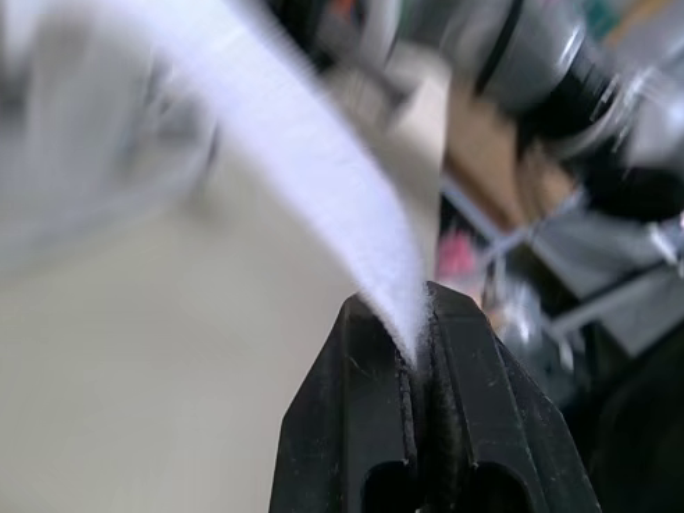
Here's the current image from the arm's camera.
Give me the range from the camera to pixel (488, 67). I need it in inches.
approximately 10.5 in
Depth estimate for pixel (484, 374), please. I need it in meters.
approximately 0.066 m
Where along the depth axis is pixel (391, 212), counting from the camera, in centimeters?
approximately 7.3 cm
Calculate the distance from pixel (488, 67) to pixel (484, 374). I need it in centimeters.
approximately 23.4 cm
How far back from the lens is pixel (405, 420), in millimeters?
approximately 62 mm
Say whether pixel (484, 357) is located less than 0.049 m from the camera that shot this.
no
